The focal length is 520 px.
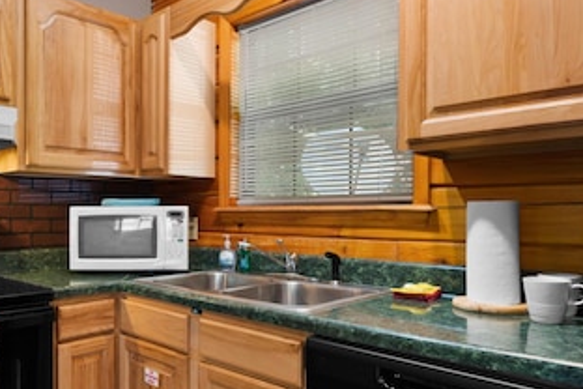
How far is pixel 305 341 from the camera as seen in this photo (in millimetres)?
1459

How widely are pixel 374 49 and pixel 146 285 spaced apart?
133 cm

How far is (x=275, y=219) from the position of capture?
2.50 meters

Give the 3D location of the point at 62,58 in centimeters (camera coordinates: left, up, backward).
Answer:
(103, 61, -226)

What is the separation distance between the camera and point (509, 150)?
1.80m

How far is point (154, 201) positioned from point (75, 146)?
46 centimetres

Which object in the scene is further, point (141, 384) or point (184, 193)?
point (184, 193)

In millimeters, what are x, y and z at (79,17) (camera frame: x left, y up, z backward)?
(975, 804, -2337)

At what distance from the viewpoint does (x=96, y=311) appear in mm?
1966

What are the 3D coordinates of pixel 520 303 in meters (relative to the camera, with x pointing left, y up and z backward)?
(-0.63, -0.32, -1.65)

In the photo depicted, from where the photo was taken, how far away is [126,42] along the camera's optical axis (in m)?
2.54

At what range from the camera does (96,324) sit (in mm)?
1963

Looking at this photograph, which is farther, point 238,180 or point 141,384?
point 238,180

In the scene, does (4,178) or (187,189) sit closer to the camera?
(4,178)

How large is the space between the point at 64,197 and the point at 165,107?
73 centimetres

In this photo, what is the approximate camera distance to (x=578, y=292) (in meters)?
1.64

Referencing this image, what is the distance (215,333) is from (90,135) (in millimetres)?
1214

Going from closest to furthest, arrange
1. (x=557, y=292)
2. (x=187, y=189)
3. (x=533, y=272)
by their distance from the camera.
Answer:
(x=557, y=292) < (x=533, y=272) < (x=187, y=189)

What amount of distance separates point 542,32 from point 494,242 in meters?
0.56

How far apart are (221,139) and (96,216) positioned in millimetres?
777

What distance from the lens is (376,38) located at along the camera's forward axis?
2321 mm

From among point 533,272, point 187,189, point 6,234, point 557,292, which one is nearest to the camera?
point 557,292

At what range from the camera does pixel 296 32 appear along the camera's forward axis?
2584 mm
